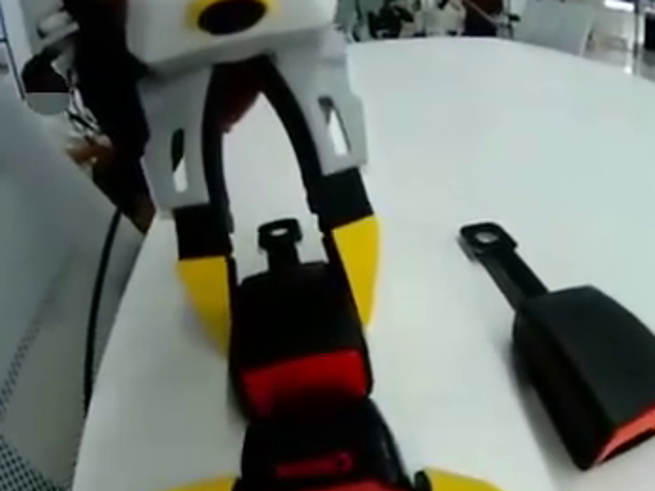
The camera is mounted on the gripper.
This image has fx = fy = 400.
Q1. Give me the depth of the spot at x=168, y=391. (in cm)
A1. 16.2 cm

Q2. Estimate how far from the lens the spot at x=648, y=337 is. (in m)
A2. 0.113 m

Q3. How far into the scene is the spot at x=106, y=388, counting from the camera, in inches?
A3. 6.6 in

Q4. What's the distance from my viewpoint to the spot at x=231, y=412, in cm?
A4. 15.0 cm

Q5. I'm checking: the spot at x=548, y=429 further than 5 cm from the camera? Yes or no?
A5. yes

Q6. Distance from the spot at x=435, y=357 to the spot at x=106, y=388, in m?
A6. 0.158 m

